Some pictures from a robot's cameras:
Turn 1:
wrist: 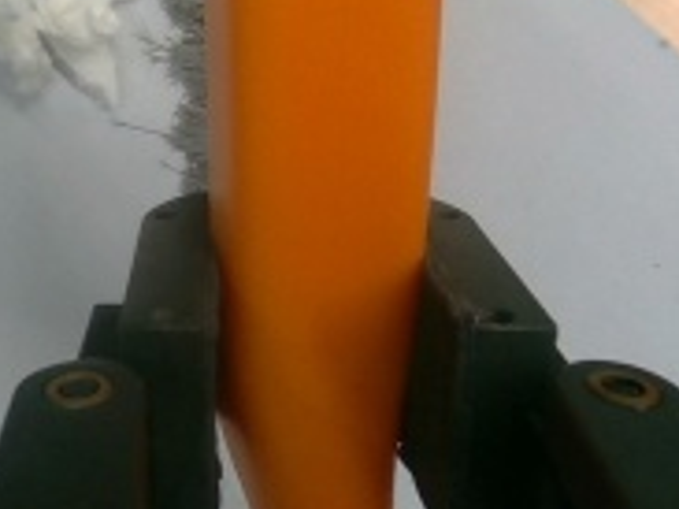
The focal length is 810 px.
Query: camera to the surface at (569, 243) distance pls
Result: 258 mm.
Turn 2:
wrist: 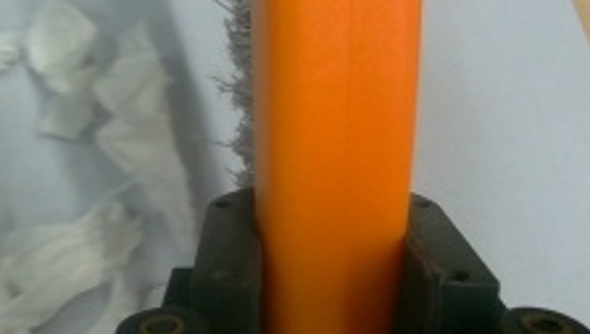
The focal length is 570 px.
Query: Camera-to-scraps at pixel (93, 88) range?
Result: 180 mm.
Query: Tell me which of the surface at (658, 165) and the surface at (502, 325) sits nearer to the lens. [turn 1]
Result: The surface at (502, 325).
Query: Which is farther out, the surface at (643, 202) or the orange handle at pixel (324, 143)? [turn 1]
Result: The surface at (643, 202).
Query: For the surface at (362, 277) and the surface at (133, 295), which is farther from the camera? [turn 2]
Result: The surface at (133, 295).
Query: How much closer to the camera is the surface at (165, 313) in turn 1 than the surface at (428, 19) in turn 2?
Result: 153 mm.
